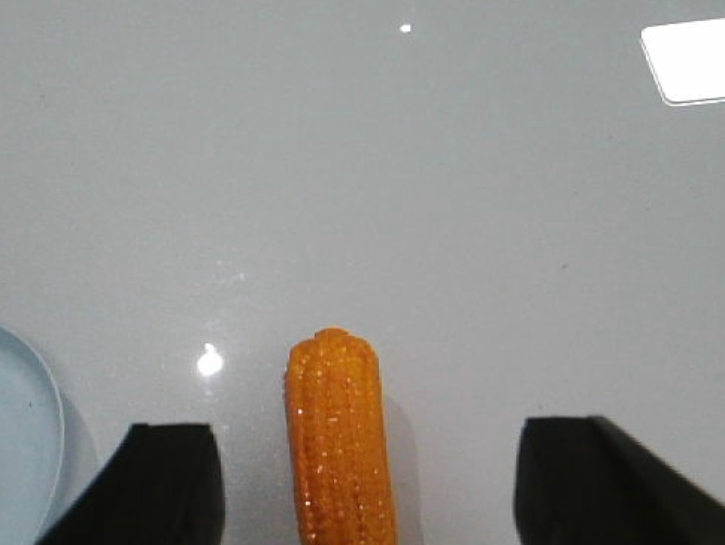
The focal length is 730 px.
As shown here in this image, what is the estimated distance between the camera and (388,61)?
20.11 inches

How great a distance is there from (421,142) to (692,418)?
223 millimetres

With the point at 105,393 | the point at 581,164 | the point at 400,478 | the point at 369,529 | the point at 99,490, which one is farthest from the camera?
the point at 581,164

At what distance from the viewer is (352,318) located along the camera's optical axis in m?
0.396

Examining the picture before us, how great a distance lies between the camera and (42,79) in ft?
1.740

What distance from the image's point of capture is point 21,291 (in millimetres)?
424

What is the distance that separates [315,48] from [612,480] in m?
0.472

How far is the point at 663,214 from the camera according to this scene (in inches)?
16.46

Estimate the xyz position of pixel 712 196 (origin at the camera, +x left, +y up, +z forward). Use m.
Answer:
(-0.198, 0.043, 0.422)

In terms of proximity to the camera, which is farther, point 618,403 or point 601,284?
point 601,284

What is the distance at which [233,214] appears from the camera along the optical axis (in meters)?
0.444

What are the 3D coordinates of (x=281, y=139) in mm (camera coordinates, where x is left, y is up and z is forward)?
(53, 86, 477)

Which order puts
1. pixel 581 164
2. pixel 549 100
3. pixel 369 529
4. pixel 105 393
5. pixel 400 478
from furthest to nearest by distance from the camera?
pixel 549 100 → pixel 581 164 → pixel 105 393 → pixel 400 478 → pixel 369 529

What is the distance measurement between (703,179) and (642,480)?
38.1cm

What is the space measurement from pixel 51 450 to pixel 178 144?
0.211m

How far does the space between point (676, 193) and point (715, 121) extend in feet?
0.213

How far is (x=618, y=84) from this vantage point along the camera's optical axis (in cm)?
48.0

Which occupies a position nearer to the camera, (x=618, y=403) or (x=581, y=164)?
(x=618, y=403)

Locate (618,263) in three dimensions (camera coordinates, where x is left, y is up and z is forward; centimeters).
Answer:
(-13.8, 0.5, 40.2)

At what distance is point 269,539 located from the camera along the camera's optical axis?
1.097ft

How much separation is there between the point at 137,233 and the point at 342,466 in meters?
0.213

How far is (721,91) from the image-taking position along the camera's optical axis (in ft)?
1.534

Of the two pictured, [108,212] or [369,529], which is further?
[108,212]
